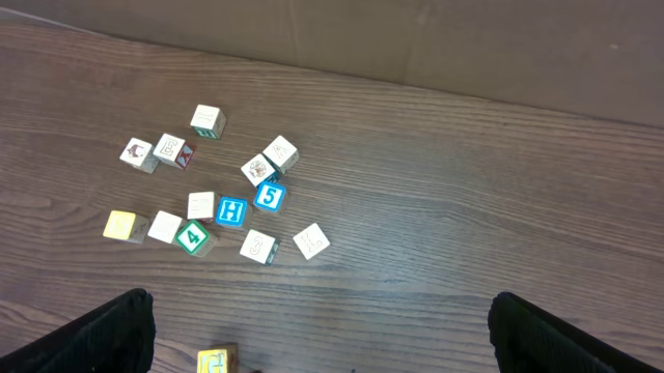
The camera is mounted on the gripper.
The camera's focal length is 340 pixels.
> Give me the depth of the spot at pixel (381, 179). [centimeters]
about 41.6 cm
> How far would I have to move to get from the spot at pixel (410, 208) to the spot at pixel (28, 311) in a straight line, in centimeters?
about 45.7 cm
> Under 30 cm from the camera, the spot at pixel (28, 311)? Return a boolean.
false
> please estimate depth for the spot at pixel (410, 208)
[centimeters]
about 40.3 cm
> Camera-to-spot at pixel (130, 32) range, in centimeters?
about 50.7 cm
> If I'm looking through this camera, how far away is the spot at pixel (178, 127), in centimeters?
about 45.1 cm
